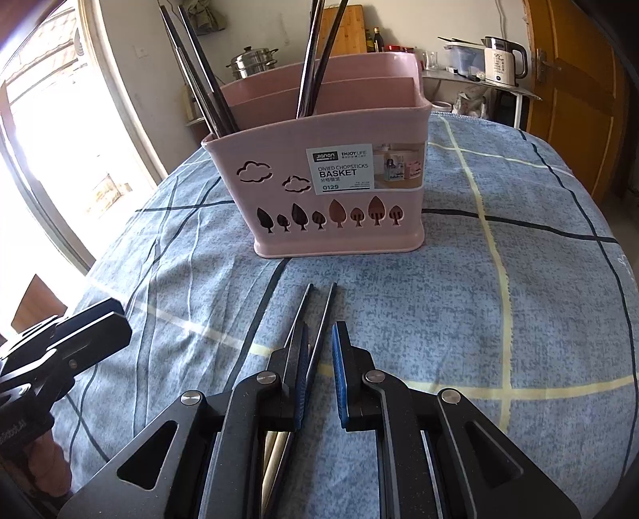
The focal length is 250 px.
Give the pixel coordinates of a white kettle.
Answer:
[503,63]

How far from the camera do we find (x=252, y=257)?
0.685 feet

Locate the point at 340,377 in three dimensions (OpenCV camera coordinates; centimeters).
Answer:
(0.8, 3.8, 8.0)

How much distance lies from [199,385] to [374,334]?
0.122 meters

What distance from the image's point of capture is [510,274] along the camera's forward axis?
14.0 cm

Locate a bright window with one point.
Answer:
(40, 140)

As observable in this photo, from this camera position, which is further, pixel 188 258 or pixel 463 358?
pixel 188 258

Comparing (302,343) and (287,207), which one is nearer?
(302,343)

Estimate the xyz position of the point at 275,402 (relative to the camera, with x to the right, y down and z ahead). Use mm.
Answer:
(-13, 43, 69)

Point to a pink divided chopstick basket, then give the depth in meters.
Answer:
[332, 199], 0.158 meters

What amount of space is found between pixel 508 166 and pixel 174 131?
4.856ft

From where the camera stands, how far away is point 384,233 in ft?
0.582

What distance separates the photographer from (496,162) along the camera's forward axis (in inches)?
9.34

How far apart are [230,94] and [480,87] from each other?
1.361 meters

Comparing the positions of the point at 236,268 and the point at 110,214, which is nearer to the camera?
the point at 236,268

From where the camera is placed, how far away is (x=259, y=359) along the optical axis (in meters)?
0.145

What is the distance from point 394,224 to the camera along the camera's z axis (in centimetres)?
17.0

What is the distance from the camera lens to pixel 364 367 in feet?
0.281

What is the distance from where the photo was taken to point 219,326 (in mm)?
167
